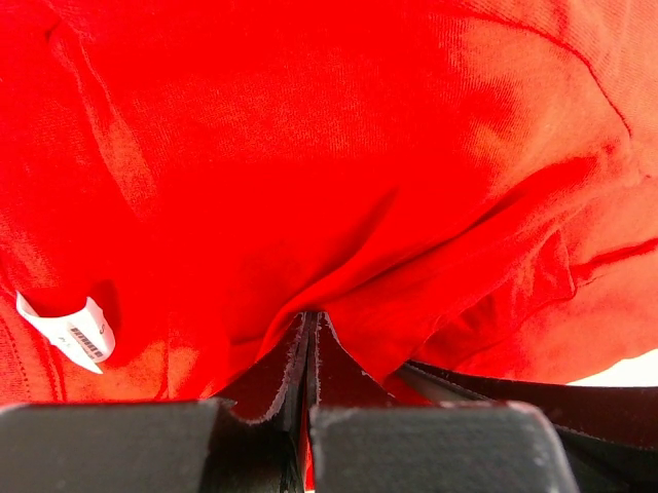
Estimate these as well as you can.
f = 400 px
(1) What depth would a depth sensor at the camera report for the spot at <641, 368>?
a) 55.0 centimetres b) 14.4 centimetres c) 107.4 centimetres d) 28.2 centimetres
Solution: d
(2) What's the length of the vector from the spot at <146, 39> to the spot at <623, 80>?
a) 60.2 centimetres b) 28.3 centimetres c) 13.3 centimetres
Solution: c
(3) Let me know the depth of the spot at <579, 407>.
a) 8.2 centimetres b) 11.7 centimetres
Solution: b
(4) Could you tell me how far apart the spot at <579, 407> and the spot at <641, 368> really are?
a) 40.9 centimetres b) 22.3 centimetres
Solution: b
